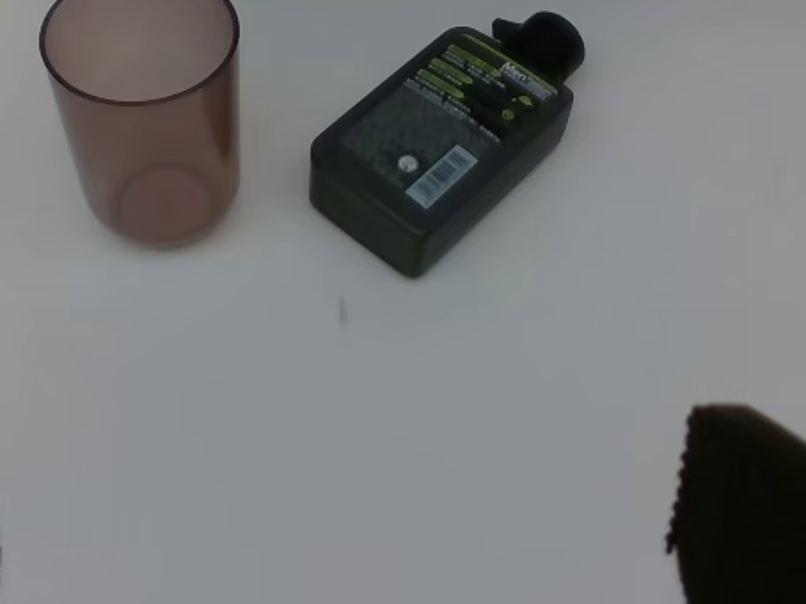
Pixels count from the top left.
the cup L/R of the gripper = left
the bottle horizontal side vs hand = right
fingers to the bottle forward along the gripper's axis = 0.301 meters
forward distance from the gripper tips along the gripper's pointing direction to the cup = 0.238 meters
